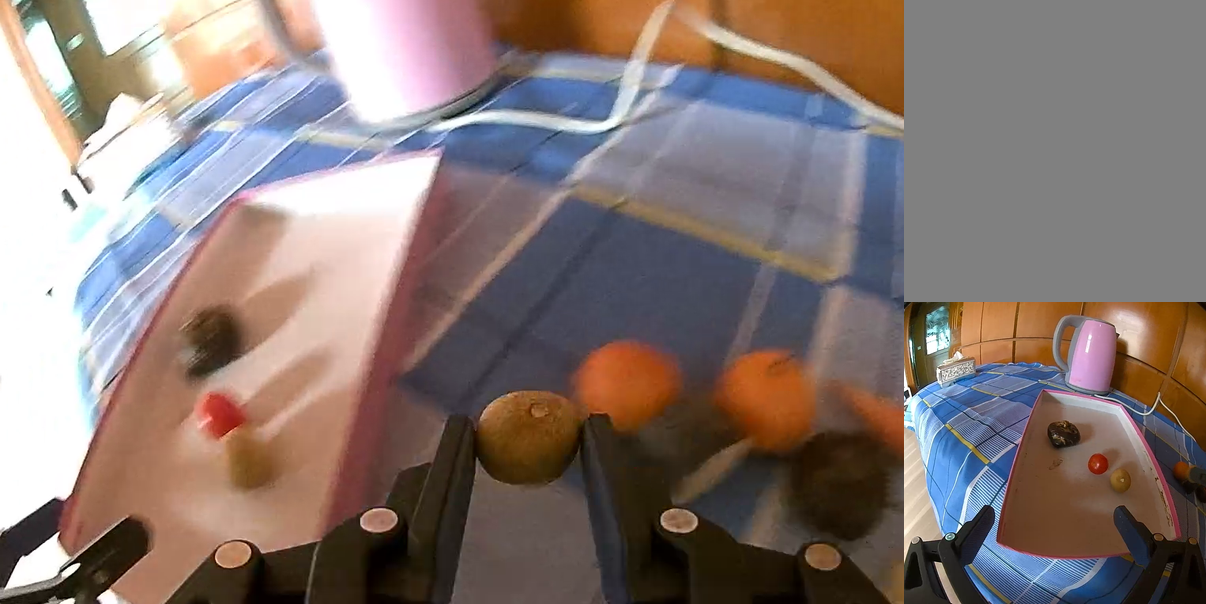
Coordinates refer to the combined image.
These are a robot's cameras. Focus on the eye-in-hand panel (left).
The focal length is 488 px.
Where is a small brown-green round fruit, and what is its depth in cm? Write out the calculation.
Position in the image: (530, 438)
Edge pixels: (526, 486), (533, 391)
Size in pixels = sqrt((533 - 526)**2 + (486 - 391)**2) = 95 px
Physical size ~ 2.3 cm
Distance = focal length * physical size / size in pixels = 488 * 2.3 / 95 = 11.8 cm
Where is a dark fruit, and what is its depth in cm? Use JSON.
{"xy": [841, 493], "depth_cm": 13.6}
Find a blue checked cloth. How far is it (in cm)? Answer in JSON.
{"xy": [696, 285], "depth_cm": 23.7}
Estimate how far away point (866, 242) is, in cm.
23.3
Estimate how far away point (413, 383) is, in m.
0.221
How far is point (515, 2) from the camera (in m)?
0.471
